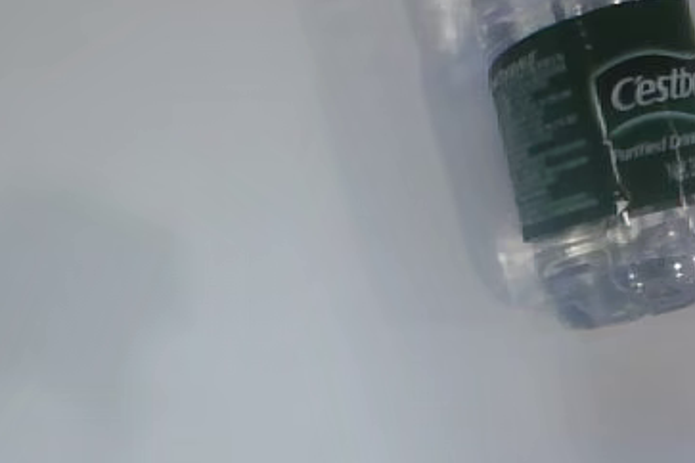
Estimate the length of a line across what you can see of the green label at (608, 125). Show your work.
Physical size ≈ 5.3 cm
Opposite edges: (582, 15), (629, 212)
Apparent size = √((629 - 582)² + (212 - 15)²) = 203 px
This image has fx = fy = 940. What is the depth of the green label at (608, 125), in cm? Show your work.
Depth = focal length × physical size / apparent size = 940 × 5.3 / 203 = 24.5 cm
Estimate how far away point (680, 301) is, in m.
0.255
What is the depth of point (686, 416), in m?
0.307
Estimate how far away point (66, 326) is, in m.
0.307
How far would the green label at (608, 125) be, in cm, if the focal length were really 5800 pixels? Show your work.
Depth = focal length × physical size / apparent size = 5800 × 5.3 / 203 = 151.4 cm
